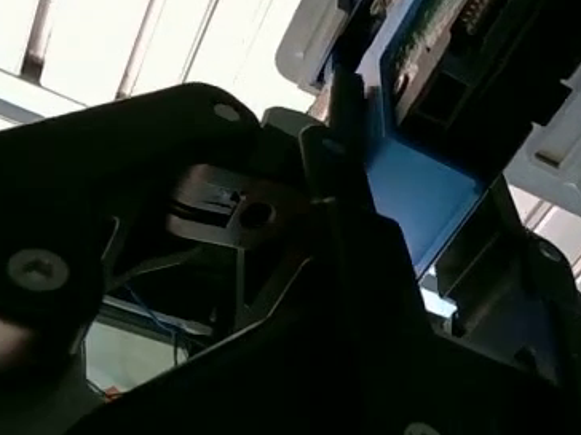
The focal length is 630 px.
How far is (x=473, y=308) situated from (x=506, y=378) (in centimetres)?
3.8

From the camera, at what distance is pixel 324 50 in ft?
0.764

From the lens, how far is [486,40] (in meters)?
0.104

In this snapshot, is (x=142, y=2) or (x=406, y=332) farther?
(x=142, y=2)

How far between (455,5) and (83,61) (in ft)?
0.666

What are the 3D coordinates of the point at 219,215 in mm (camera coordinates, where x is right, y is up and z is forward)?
(-11, 0, 107)

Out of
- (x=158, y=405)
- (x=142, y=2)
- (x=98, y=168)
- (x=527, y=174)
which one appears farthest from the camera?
(x=527, y=174)

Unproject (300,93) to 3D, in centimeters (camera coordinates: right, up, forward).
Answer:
(0.5, 5.4, 27.4)

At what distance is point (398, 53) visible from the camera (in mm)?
138

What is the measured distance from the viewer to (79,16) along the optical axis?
0.262 m

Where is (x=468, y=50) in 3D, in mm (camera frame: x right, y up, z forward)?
(31, 29, 106)

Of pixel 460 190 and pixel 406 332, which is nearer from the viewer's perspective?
pixel 406 332

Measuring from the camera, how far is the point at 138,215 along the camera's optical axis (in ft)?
0.317

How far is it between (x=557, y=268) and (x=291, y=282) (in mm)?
51

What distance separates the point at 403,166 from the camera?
117mm

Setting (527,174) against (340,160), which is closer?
(340,160)

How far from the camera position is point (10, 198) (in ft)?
0.256

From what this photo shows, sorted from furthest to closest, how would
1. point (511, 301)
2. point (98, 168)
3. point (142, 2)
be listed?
point (142, 2)
point (511, 301)
point (98, 168)

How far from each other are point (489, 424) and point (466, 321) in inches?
1.87

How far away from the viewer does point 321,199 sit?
97 mm

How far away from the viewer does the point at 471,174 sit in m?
0.116

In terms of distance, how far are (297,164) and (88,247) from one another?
0.046 metres
